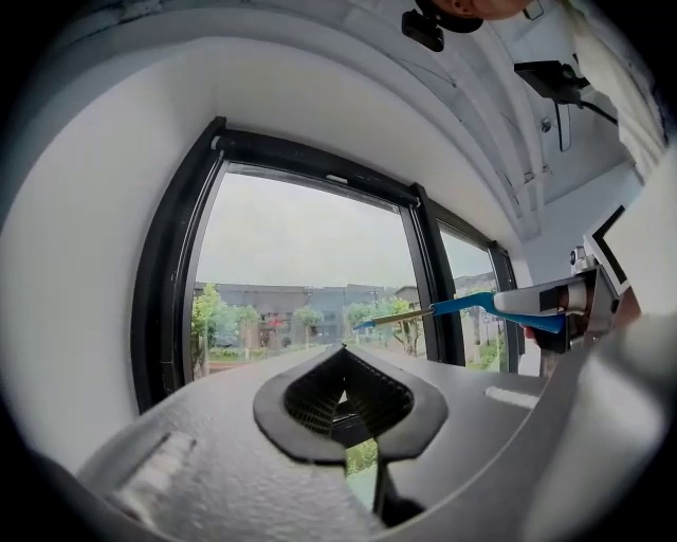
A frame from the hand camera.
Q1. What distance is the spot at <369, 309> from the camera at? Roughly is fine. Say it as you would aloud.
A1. Fifty-five centimetres.

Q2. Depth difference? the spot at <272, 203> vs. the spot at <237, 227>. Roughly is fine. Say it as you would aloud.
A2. Seven centimetres.

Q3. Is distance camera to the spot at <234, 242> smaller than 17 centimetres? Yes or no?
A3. No.

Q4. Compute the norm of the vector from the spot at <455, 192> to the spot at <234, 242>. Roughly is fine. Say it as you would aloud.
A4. One hundred twelve centimetres.

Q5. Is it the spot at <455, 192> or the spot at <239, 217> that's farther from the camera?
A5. The spot at <455, 192>.

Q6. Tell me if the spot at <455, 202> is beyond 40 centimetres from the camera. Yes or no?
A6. Yes.

